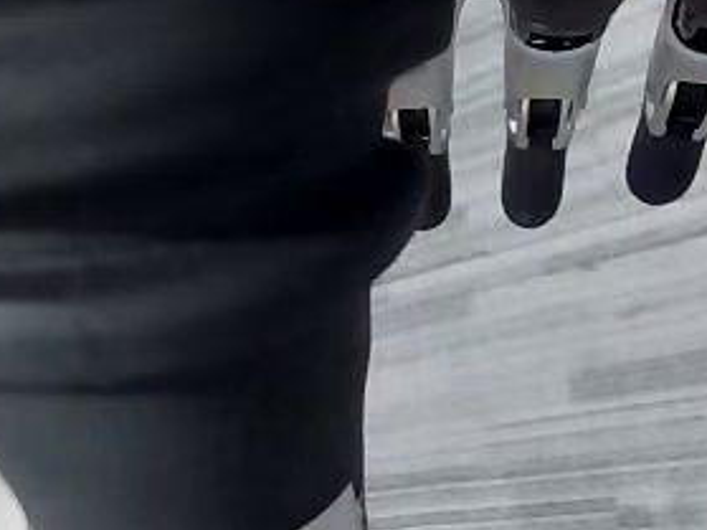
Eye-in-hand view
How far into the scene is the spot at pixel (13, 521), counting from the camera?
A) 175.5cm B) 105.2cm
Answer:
B
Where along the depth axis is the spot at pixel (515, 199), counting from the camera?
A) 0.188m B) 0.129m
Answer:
A
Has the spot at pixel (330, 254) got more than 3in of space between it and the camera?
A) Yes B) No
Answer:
B
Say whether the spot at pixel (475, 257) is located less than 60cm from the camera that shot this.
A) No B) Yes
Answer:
A
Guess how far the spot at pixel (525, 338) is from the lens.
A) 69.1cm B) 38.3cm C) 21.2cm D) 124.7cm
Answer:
A
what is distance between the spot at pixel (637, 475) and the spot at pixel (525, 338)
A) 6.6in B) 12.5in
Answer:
A
